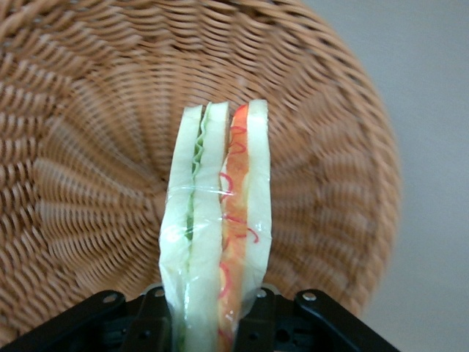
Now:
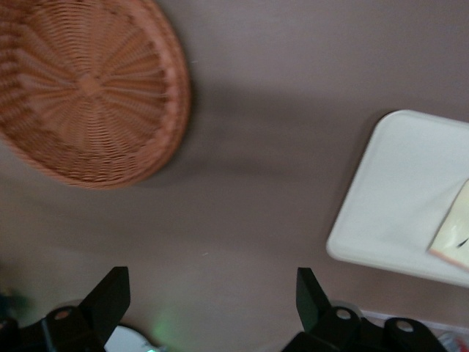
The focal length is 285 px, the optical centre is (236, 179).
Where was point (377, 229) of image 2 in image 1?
out of view
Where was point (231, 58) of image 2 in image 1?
[429, 202]
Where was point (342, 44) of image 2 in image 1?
out of view
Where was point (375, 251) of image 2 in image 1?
out of view
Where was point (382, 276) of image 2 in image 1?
out of view
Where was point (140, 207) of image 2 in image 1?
out of view
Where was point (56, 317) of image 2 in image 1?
on the gripper
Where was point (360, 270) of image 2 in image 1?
out of view
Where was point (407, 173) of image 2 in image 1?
out of view
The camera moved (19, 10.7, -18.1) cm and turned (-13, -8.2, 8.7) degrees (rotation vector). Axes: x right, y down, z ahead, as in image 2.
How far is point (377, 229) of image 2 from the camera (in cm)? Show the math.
In image 1: out of view, so can't triangulate
Depth ~ 47.7 cm
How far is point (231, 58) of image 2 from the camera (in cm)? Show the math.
In image 1: (429, 202)
Lens distortion: small
With the camera's turn undone = (429, 202) rotated by (13, 8.2, -8.7) degrees = (497, 99)
Parallax in x = 497 - 231 = 266 px
Pixels from centre = 497 - 236 = 261 px
Depth = (focal length * move right - pixels from centre * move ahead) / parallax = (285 * 19 - 261 * (-18.1)) / 266 = (5415 - (-4724.1)) / 266 = 10139.1 / 266 = 38.1 cm
